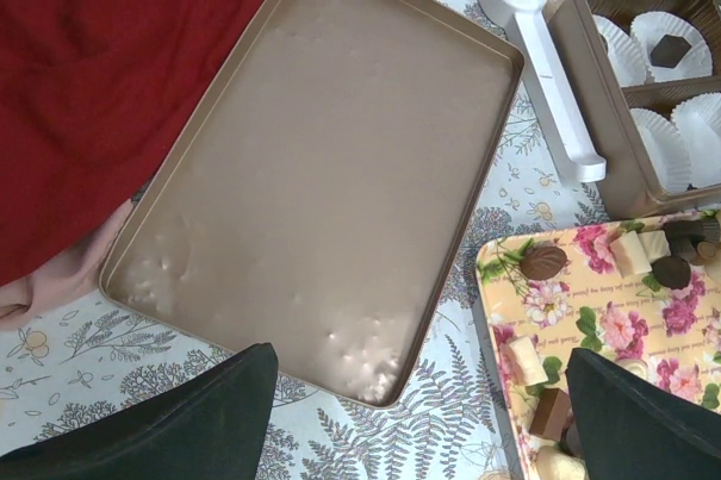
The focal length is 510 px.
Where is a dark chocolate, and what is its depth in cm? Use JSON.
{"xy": [542, 262], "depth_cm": 39.1}
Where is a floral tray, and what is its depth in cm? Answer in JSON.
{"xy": [595, 310], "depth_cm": 40.8}
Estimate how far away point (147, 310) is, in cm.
32.0
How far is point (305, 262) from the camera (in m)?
0.356
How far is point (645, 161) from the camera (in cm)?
39.0
